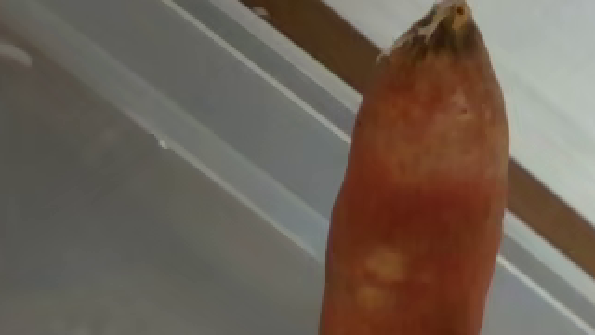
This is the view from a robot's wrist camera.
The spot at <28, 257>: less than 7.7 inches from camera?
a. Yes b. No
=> b.
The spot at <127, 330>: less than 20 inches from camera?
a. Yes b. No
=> a.
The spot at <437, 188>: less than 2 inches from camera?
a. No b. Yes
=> a.
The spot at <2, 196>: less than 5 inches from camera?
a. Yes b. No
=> b.
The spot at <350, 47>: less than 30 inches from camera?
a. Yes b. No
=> a.
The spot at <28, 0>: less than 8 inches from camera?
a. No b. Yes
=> a.
